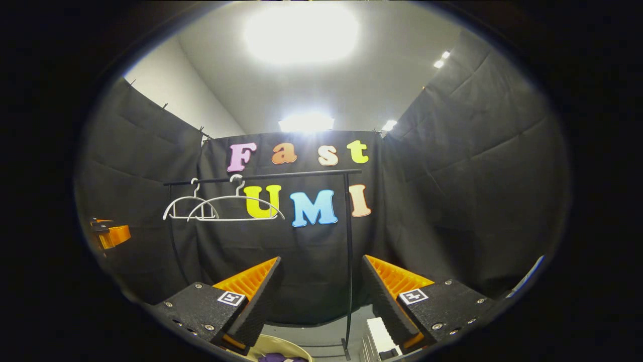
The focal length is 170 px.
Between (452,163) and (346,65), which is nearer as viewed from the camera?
(452,163)

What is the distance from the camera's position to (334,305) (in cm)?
94.9

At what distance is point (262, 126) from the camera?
316.6 centimetres

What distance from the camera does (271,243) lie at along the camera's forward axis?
3.628 ft

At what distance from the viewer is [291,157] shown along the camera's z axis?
138.8 centimetres

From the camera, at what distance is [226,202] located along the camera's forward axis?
1.159m

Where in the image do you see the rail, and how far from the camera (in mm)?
[301,174], 562 mm

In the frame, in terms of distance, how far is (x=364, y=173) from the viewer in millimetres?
1376

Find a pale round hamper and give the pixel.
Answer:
[281,346]

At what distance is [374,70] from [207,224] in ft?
9.644

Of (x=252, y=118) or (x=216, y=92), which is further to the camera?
(x=252, y=118)

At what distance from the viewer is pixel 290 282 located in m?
0.993

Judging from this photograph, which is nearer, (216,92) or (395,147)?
(395,147)

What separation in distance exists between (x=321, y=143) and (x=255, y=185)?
739mm

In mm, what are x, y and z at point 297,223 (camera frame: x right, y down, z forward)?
(-193, 335, 1182)

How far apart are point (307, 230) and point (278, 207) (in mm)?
300

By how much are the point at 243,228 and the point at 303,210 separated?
51.3cm

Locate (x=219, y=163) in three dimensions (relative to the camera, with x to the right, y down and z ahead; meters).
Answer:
(-0.953, -0.225, 1.264)

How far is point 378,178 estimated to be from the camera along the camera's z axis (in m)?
1.348
